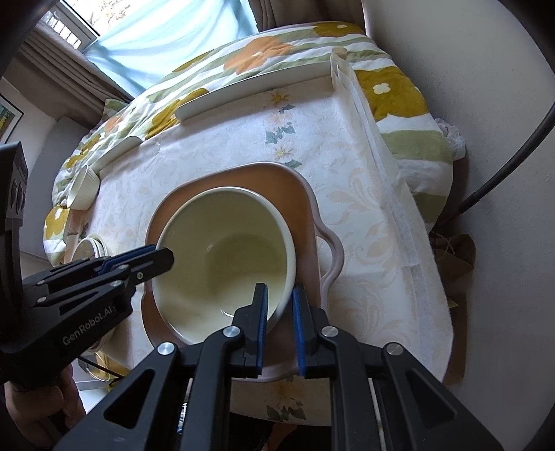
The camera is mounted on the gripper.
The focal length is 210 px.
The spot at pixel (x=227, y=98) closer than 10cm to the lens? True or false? false
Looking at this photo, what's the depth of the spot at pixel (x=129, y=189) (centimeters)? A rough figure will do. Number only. 29
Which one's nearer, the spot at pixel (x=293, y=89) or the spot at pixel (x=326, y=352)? spot at pixel (x=326, y=352)
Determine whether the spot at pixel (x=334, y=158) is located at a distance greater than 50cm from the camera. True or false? false
